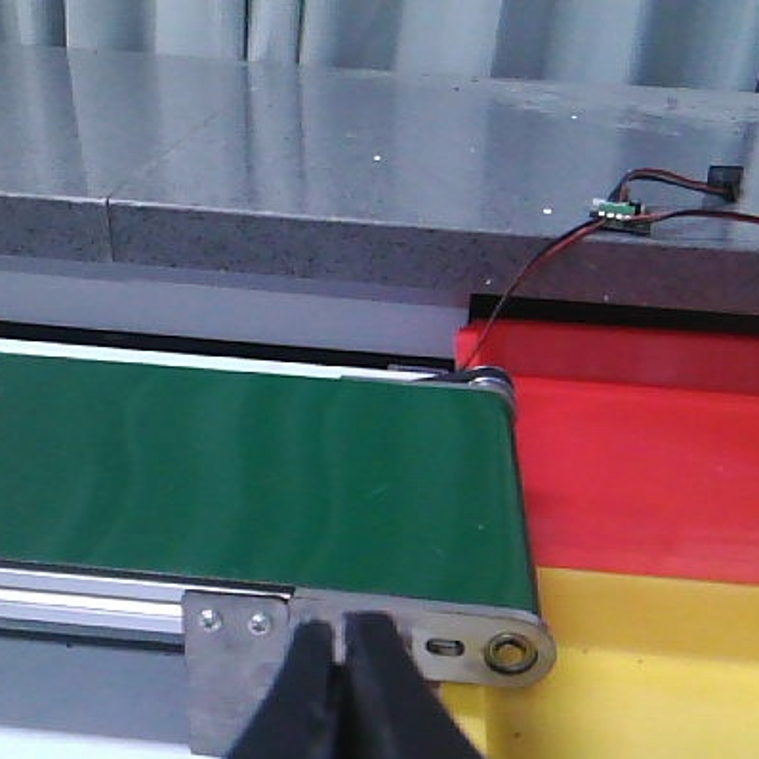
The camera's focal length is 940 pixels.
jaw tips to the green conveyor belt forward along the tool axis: 21.9 centimetres.
